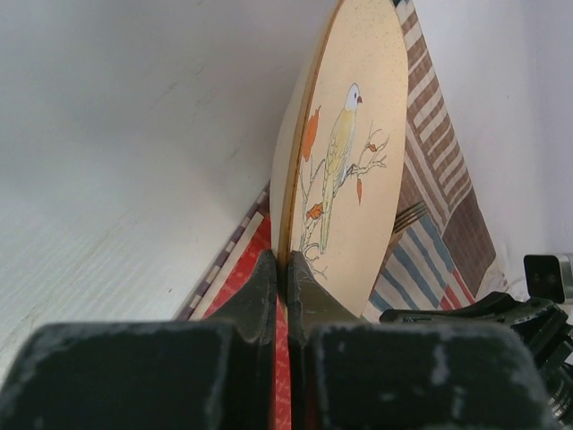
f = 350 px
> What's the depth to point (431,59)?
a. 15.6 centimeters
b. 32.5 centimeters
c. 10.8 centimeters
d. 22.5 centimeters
b. 32.5 centimeters
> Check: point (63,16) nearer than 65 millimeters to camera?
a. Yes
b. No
b. No
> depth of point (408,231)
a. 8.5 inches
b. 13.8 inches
b. 13.8 inches
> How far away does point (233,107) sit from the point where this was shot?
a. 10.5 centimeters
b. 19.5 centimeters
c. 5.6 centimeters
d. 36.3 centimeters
b. 19.5 centimeters
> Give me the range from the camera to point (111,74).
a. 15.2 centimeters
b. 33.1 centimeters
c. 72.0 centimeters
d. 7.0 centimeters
a. 15.2 centimeters
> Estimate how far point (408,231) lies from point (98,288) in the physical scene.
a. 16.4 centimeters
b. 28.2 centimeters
b. 28.2 centimeters
